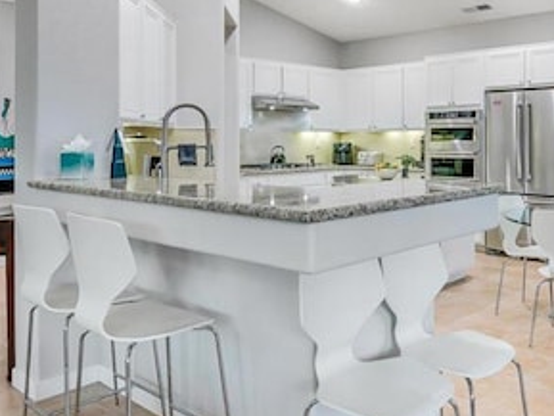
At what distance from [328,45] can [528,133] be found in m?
3.30

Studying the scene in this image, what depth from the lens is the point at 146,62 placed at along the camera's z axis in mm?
4154

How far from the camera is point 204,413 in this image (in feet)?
8.36

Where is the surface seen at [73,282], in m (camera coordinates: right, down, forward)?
(-0.98, 0.35, 3.04)

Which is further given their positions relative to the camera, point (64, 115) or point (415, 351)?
point (64, 115)

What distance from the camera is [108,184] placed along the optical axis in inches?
106

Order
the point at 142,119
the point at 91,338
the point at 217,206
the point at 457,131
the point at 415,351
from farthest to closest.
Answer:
1. the point at 457,131
2. the point at 142,119
3. the point at 91,338
4. the point at 415,351
5. the point at 217,206

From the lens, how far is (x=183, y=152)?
189 inches

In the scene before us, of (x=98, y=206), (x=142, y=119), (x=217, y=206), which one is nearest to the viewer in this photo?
(x=217, y=206)

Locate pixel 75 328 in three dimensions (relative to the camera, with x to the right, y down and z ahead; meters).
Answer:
(-0.99, 0.59, 3.15)

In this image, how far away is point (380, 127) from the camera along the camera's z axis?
7.17m

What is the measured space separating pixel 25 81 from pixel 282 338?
6.20 ft

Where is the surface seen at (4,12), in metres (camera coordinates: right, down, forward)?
(-2.61, -1.93, 5.77)

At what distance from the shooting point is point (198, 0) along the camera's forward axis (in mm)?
4481

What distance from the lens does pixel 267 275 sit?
211 cm

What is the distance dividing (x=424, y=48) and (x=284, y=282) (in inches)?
222

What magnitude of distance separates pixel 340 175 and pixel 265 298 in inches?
181

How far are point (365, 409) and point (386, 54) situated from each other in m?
6.29

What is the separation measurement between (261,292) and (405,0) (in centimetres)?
489

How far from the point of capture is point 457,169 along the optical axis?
20.1ft

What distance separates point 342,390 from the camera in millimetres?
1882

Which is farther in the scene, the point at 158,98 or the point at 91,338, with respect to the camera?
the point at 158,98

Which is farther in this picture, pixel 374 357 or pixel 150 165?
pixel 150 165
